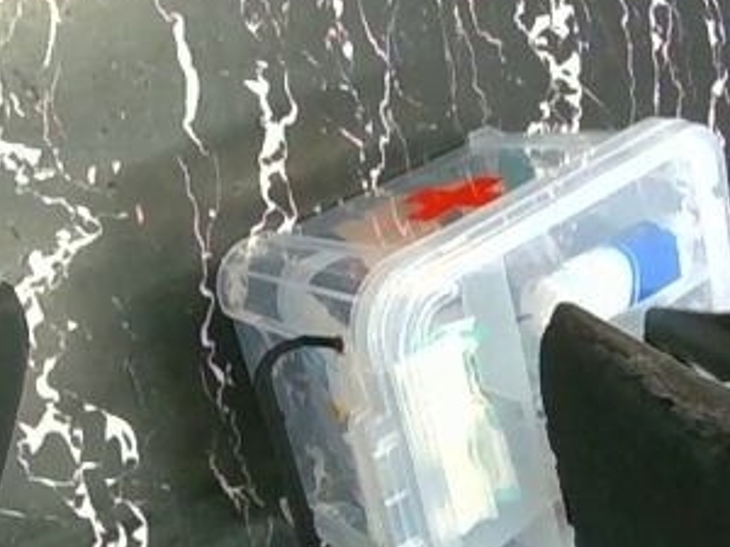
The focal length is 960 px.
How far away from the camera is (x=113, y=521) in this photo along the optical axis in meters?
0.431

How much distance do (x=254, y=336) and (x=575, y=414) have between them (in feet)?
1.029

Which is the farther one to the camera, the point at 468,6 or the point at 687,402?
the point at 468,6

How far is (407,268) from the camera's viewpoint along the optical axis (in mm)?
356

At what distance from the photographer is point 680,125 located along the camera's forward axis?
447mm

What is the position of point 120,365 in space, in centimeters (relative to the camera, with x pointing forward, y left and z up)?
(42.2, 10.9, -4.1)

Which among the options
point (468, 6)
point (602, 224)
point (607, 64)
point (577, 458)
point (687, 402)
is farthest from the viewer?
point (607, 64)

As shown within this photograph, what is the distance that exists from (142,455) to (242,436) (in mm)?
53

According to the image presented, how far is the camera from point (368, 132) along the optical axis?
0.495 meters

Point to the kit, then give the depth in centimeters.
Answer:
(502, 368), 39.0 centimeters

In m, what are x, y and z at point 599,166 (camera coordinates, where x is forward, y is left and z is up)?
(0.412, -0.099, 0.046)

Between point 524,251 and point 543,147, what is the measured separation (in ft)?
0.379

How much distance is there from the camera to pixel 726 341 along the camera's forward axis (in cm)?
38.6

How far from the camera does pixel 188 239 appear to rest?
43.6cm

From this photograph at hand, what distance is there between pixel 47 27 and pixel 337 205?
0.564 ft

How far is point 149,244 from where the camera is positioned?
423mm

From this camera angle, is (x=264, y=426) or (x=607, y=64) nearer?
(x=264, y=426)

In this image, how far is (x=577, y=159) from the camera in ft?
1.376
